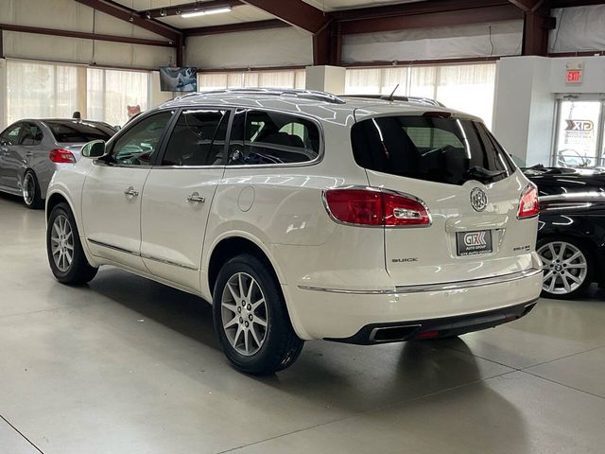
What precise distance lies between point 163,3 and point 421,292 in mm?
18464

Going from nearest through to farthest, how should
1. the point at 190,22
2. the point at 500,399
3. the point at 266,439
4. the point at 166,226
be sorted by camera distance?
the point at 266,439 < the point at 500,399 < the point at 166,226 < the point at 190,22

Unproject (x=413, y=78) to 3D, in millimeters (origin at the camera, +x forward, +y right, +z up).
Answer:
(16609, 2500, 3330)

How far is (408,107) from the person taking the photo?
408 cm

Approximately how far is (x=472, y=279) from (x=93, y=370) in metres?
2.16

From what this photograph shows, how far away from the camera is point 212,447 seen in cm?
326

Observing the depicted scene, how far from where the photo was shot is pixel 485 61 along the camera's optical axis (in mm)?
14977

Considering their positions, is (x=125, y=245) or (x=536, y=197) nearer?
(x=536, y=197)

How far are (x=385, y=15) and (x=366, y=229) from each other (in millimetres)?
13803

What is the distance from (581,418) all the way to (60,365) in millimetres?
2847

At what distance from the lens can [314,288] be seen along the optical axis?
3676 mm

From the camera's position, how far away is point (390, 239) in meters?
3.58

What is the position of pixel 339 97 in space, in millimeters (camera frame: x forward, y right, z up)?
(4473, 226, 782)

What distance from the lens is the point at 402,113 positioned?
3973 mm

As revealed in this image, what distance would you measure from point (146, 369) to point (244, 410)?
0.80 meters

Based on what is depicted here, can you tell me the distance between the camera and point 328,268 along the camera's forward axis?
364cm

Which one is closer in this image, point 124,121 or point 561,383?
point 561,383

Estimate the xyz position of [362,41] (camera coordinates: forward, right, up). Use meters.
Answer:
(17.45, 1.42, 4.39)

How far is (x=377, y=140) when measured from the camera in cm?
380

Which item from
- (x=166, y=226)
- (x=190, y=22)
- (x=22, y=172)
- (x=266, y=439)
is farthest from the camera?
(x=190, y=22)

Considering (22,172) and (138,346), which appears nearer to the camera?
(138,346)

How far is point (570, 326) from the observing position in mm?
5496

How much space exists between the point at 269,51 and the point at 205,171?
1605 centimetres
